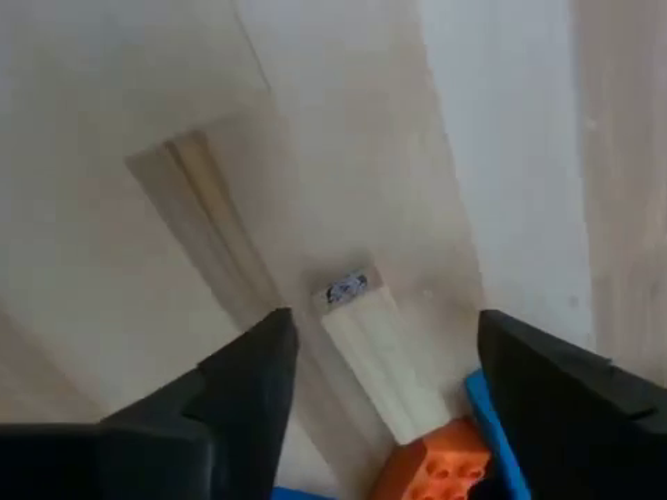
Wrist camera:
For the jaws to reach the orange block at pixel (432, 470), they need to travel 24 millimetres to the right, 98 millimetres down and 51 millimetres forward.
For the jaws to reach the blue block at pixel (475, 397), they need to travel 41 millimetres to the right, 67 millimetres down and 59 millimetres forward.
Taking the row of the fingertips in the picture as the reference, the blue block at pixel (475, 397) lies below it.
